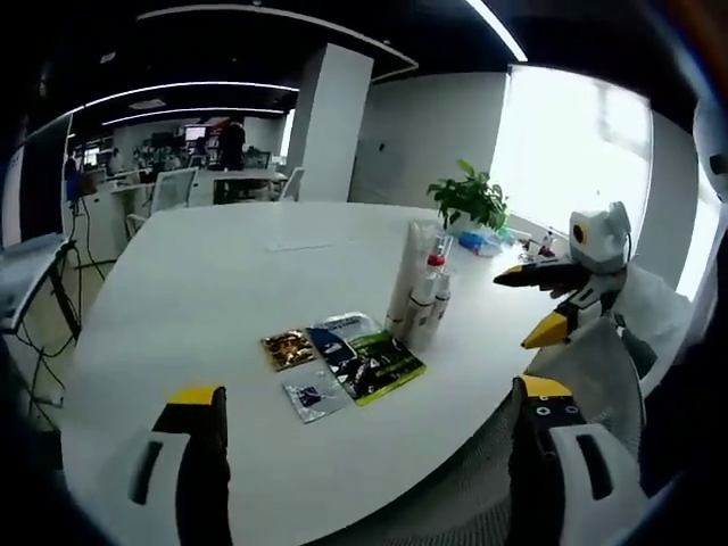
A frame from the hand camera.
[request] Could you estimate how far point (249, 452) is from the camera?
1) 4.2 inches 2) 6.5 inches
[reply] 2
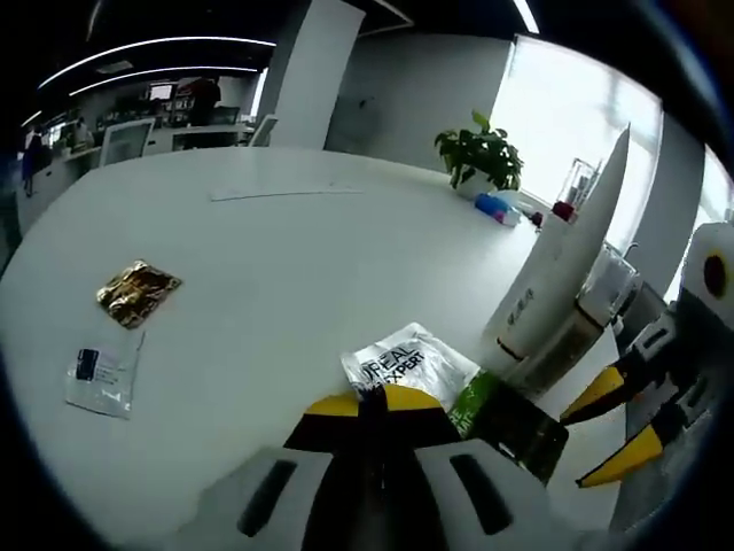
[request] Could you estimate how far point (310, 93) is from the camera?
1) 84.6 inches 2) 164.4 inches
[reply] 1
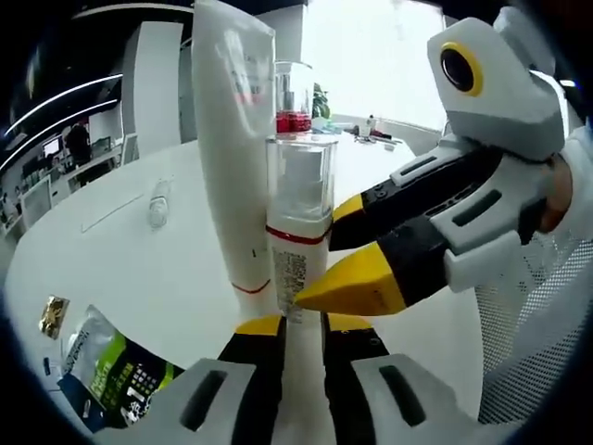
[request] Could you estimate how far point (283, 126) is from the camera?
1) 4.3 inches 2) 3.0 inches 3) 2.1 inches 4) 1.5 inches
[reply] 1
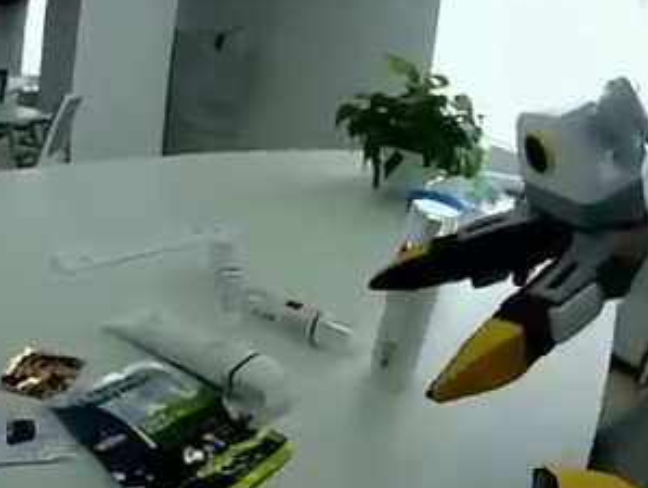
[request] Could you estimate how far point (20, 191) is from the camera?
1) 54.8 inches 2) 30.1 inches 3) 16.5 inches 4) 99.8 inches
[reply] 2
